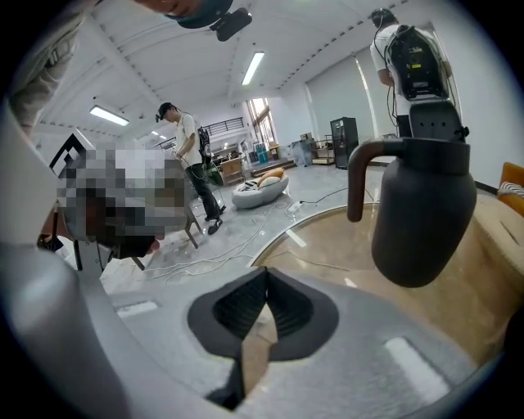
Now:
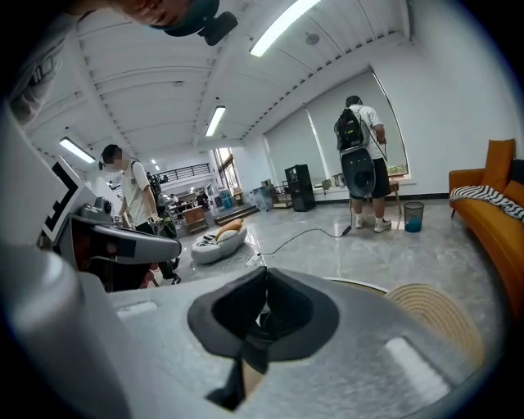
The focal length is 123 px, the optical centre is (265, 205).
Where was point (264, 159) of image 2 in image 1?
[305, 110]
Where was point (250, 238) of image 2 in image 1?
[289, 189]
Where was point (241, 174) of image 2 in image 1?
[277, 127]
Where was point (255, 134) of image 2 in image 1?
[296, 83]
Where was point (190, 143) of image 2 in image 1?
[224, 95]
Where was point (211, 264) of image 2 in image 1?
[252, 209]
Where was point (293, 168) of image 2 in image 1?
[340, 121]
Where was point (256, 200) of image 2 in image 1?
[294, 154]
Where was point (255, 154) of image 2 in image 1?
[295, 104]
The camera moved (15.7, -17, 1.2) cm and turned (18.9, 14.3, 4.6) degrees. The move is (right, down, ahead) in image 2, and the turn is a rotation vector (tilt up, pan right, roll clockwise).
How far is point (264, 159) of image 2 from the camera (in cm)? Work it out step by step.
In image 1: (305, 110)
Lens distortion: too large to triangulate
Depth ≈ 415.7 cm
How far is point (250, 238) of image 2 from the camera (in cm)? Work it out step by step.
In image 1: (289, 189)
Lens distortion: small
Corrected for the turn = (289, 189) rotated by (-18.9, -14.3, -4.6) degrees = (258, 229)
Disparity in y = 229 − 238 = -9 px, too small to triangulate
Depth ≈ 209.6 cm
